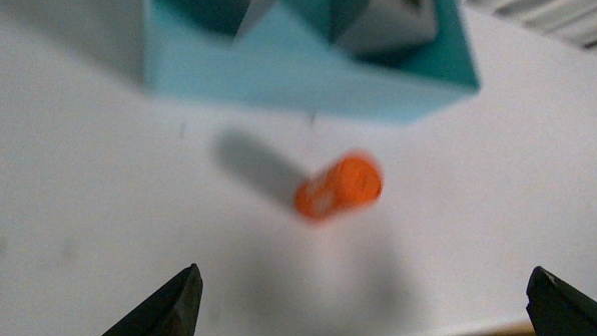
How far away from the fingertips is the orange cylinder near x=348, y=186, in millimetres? 203 millimetres in a straight line.
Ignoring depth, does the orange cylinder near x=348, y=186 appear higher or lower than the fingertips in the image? The orange cylinder near x=348, y=186 is higher in the image.
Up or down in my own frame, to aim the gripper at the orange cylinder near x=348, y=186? Go down.
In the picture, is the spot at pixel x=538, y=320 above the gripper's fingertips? No.
